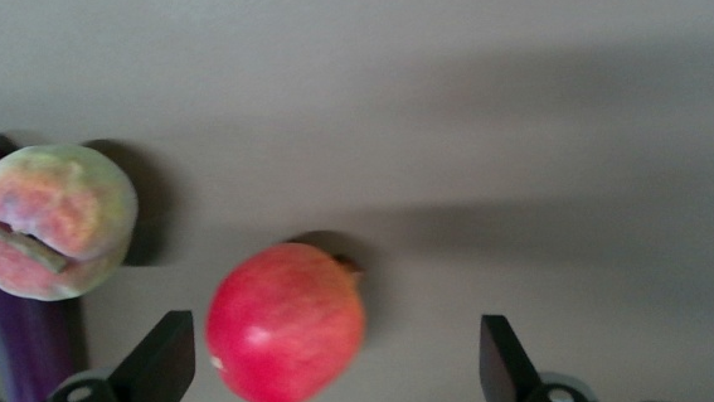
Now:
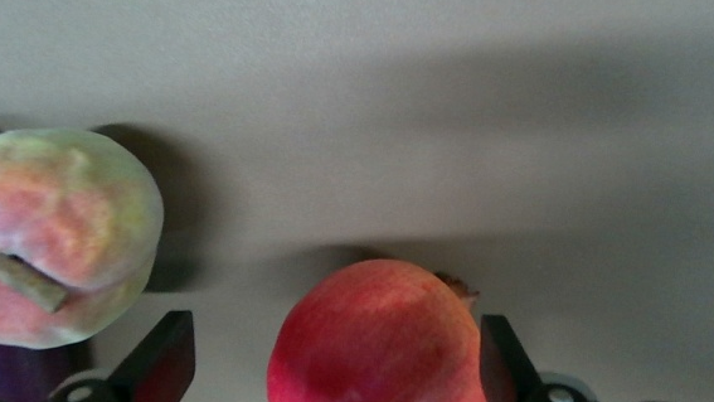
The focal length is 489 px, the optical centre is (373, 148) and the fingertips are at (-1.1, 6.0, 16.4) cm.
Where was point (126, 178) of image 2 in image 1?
[110, 182]
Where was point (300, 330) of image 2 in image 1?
[226, 290]
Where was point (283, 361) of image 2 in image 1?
[216, 311]
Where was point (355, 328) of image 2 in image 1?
[261, 287]
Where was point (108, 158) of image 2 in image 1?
[97, 167]
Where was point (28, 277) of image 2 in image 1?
[40, 250]
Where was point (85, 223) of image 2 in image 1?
[79, 213]
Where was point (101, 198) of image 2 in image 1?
[91, 196]
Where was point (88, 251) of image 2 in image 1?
[82, 232]
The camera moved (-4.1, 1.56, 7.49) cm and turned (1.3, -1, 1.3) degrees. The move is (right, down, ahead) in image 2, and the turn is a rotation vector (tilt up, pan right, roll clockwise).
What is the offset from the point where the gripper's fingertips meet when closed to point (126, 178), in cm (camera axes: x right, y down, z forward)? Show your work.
Same point in image 1: (110, 182)
Lens distortion: small
Without the rotation = (110, 182) rotated by (-1.3, 1, -1.3) degrees = (121, 199)
Disparity in y = 199 - 178 = 21 px
Pixels from centre = 199 - 148 = 51 px
Depth = (focal length × move down - pixels from centre × move ahead) / disparity = (489 × 1.56 - 51 × 7.49) / 21 = (762.84 - 381.99) / 21 = 380.85 / 21 = 18.1 cm
Right of the camera = (x - centre x) × depth / focal length = (126 - 373) × 18.1 / 489 = -9.1 cm
Down from the camera = (y - centre y) × depth / focal length = (178 - 148) × 18.1 / 489 = 1.1 cm
From the fingertips = (right, down, depth) - fingertips = (-9.1, 1.1, 18.1) - (-1.1, 6.0, 16.4) = (-8.0, -4.9, 1.7) cm
Is that point where the fingertips would close? no
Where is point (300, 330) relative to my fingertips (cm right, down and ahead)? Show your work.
Same point in image 1: (226, 290)
Lens distortion: small
Without the rotation = (226, 290) rotated by (-1.3, 1, -1.3) degrees = (238, 305)
Disparity in x = 238 - 300 = -62 px
Pixels from centre = 238 - 373 = -135 px
Depth = (focal length × move right - pixels from centre × move ahead) / disparity = (489 × (-4.1) - (-135) × 7.49) / (-62) = (-2004.9 - (-1011.15)) / (-62) = -993.75 / (-62) = 16.0 cm
Right of the camera = (x - centre x) × depth / focal length = (300 - 373) × 16.0 / 489 = -2.4 cm
Down from the camera = (y - centre y) × depth / focal length = (330 - 148) × 16.0 / 489 = 6.0 cm
From the fingertips = (right, down, depth) - fingertips = (-2.4, 6.0, 16.0) - (-1.1, 6.0, 16.4) = (-1.3, 0.0, -0.4) cm
Is that point where the fingertips would close? yes
